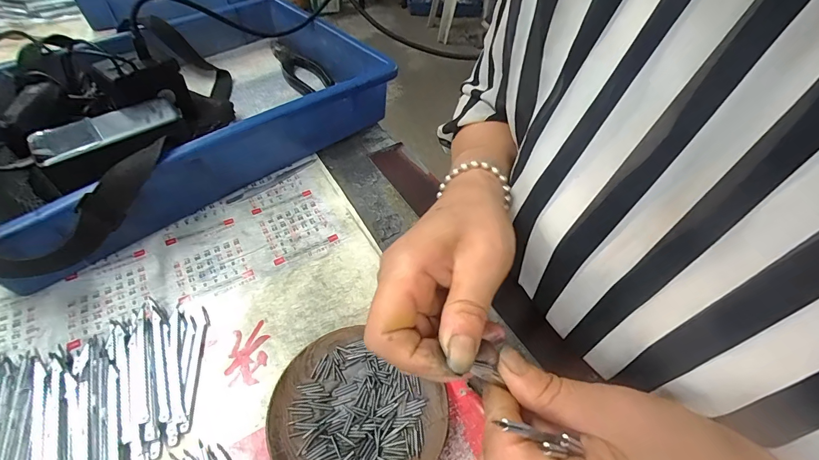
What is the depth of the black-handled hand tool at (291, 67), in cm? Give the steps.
Edge pixels: (271, 41), (328, 87)
Real span parallel to the image plane ≈ 10.5 cm
Span in pixels = sqrt((328 - 271)^2 + (87 - 41)^2) = 73 px
Focal length ≈ 390 px
Depth = focal length * real span / span in pixels = 390 * 10.5 / 73 = 56.1 cm
